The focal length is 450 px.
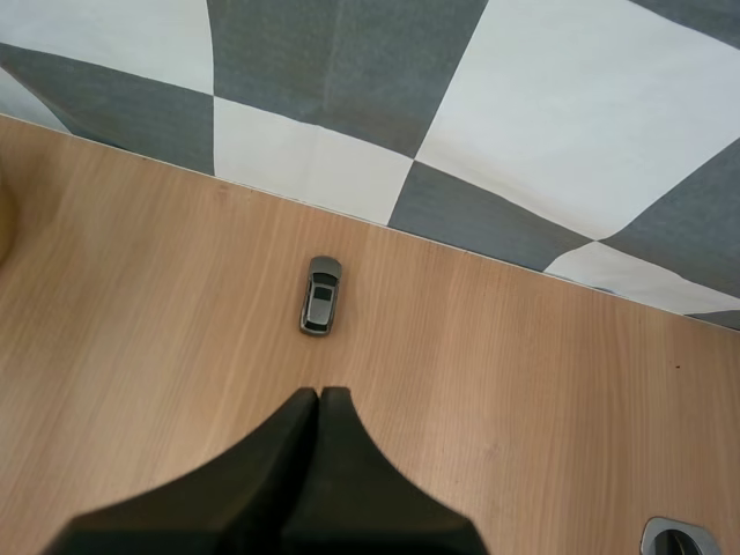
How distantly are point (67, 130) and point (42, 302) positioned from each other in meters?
0.149

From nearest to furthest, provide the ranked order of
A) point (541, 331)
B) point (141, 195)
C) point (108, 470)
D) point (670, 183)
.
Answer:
point (670, 183), point (108, 470), point (141, 195), point (541, 331)

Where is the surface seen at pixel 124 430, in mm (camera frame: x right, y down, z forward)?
(-178, 107, 318)

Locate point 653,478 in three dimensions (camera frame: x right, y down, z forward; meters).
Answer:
(0.246, 0.172, 0.389)

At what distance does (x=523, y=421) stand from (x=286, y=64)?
333mm

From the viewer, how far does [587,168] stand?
294mm

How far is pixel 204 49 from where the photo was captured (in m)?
0.296

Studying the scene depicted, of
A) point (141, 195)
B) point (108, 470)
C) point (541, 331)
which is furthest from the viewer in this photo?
point (541, 331)

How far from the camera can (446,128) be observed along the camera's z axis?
304 millimetres

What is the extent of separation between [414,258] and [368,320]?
0.239 ft

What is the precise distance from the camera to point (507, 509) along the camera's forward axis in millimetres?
356

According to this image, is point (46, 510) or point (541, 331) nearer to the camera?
point (46, 510)

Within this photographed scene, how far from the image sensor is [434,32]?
250 millimetres

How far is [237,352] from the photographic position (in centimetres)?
35.0

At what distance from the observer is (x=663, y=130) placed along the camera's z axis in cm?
25.5

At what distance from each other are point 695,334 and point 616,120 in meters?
0.294

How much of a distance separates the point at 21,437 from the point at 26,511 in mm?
48

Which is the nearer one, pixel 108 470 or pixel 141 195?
pixel 108 470

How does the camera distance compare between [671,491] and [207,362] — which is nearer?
[207,362]

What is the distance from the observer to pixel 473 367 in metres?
0.386

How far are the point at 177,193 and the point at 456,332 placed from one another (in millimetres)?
267

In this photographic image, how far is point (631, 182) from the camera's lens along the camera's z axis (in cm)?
29.2

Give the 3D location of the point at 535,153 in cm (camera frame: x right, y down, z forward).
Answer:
(10.9, -8.6, 29.8)
